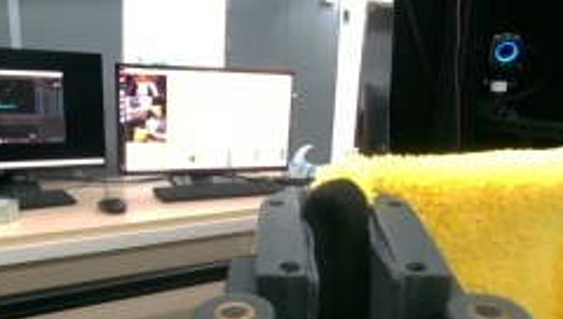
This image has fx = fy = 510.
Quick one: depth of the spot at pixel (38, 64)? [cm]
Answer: Close to 150.7 cm.
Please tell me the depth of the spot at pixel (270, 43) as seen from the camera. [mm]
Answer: Depth: 4668 mm.
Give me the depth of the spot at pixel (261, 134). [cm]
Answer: Somewhere near 183.5 cm.
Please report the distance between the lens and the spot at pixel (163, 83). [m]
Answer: It's 1.657 m away.
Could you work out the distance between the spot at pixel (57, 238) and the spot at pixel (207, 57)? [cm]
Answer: Roughly 337.0 cm in a straight line.
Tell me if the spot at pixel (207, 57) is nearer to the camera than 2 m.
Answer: no
